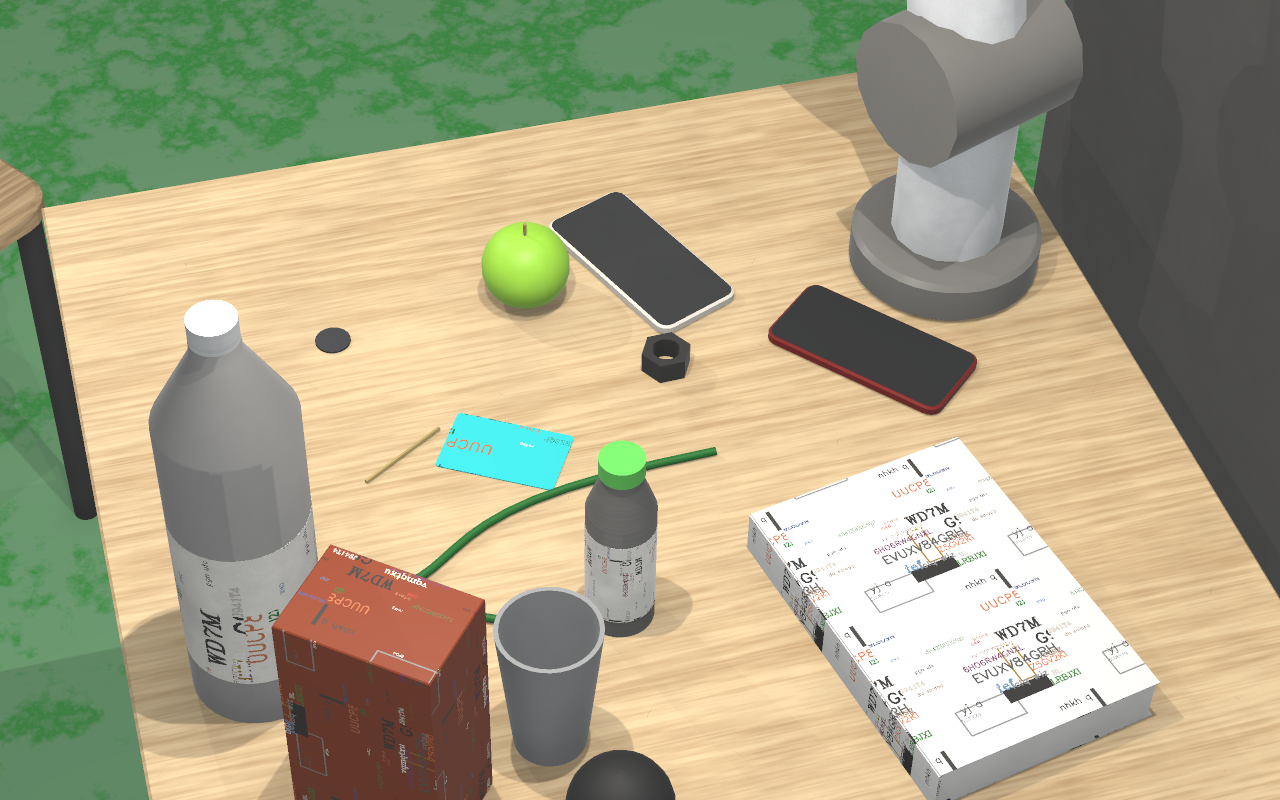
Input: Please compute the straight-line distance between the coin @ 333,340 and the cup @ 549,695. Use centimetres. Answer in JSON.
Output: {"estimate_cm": 43}
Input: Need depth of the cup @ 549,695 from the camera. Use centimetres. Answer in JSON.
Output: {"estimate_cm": 151}
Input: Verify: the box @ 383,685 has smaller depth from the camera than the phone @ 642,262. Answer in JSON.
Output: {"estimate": true}
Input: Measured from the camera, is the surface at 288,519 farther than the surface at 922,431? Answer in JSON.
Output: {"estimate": false}
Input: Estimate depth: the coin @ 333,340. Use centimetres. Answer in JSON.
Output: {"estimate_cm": 184}
